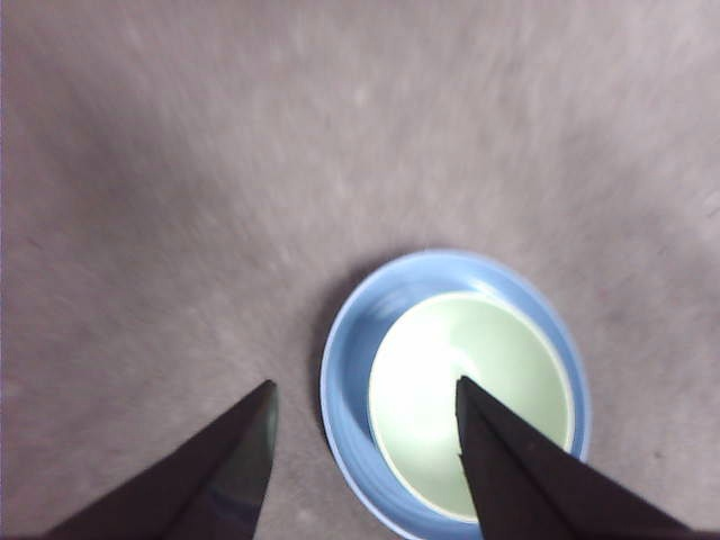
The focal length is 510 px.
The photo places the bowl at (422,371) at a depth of 0.373 m.
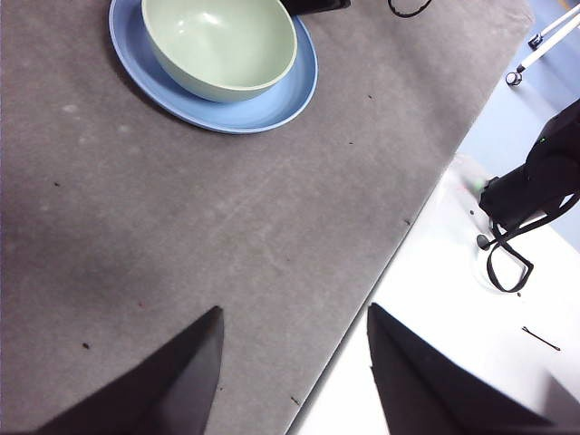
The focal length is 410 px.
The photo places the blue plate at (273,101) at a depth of 0.426 m.
